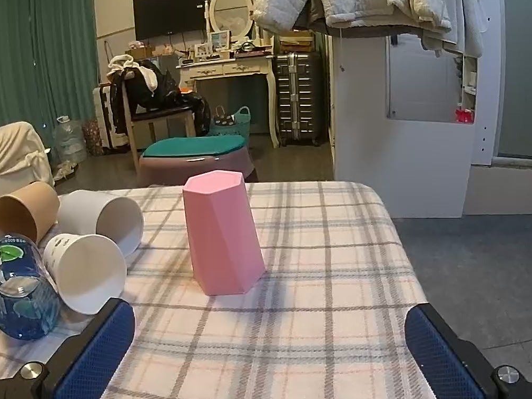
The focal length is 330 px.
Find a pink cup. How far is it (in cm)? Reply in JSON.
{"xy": [222, 234], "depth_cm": 25.8}
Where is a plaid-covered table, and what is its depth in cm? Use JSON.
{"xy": [324, 329], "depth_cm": 23.5}
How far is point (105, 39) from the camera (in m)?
2.69
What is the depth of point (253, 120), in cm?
263.3
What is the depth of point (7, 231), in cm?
36.4
